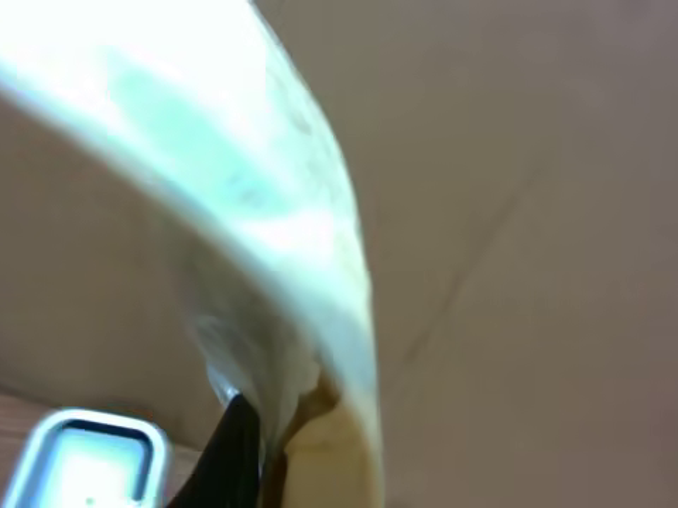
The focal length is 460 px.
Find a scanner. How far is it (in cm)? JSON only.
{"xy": [91, 459], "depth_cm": 30.2}
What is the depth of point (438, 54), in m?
0.231
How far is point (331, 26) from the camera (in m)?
0.231
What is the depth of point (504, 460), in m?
0.397
